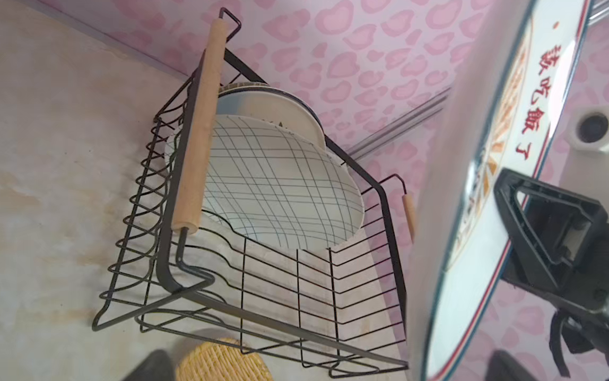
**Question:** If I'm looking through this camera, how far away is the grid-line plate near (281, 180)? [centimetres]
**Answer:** 42.3

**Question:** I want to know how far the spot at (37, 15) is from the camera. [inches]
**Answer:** 17.8

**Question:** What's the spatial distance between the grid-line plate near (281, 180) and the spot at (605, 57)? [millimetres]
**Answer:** 758

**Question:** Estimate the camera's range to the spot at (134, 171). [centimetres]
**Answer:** 47.4

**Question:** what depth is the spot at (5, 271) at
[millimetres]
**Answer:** 337

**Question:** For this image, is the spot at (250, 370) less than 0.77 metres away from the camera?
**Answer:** Yes.

